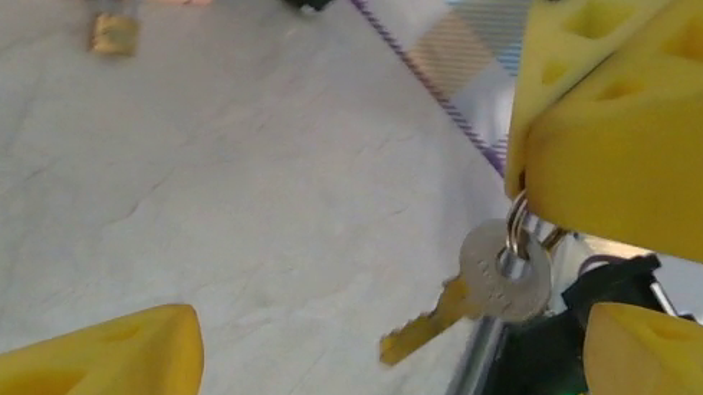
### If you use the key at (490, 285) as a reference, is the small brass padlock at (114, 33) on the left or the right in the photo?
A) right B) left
B)

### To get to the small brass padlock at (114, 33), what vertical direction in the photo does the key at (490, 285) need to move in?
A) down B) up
B)

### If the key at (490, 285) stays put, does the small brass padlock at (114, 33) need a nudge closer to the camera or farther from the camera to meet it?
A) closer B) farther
A)

